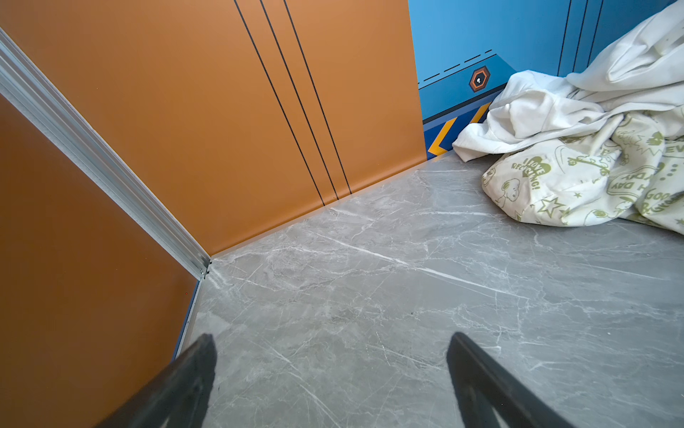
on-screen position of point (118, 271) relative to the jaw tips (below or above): above
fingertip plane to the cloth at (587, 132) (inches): 10.4
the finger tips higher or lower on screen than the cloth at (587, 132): lower
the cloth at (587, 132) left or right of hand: right
